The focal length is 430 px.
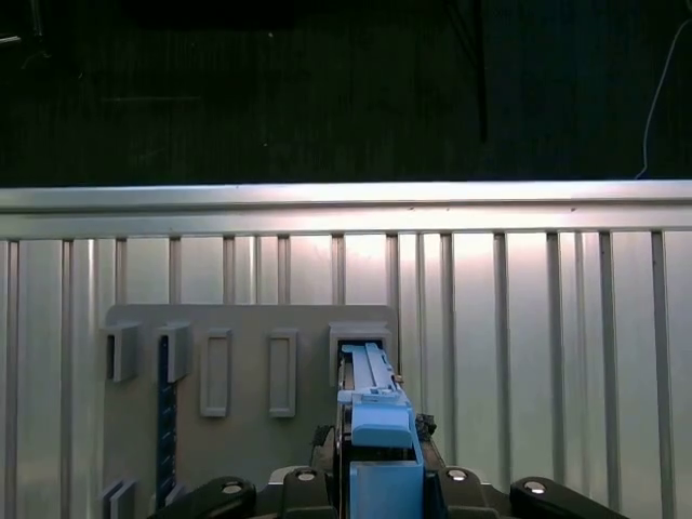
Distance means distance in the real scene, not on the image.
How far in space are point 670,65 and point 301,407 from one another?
1.417 m

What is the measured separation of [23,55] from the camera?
110.3 cm

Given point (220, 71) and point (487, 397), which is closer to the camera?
point (487, 397)

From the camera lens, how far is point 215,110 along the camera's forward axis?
110.8 centimetres

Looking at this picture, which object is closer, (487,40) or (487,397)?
(487,397)

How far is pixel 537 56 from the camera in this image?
113.9 centimetres

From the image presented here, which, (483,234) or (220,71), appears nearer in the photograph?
(483,234)

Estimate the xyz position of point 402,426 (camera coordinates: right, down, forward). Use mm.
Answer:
(18, 49, 129)

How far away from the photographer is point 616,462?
31.0 centimetres

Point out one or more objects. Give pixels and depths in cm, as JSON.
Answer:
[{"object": "blue rail", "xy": [378, 434], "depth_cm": 12.8}]

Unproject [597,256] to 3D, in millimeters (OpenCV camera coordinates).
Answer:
(188, -6, 316)

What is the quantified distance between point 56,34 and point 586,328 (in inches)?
54.41

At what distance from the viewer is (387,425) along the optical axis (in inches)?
5.07

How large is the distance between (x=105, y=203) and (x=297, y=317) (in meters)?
0.163

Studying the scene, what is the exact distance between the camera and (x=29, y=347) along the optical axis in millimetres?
306

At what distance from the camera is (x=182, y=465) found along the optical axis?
0.298 meters

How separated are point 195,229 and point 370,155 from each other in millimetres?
855

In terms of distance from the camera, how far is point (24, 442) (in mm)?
303
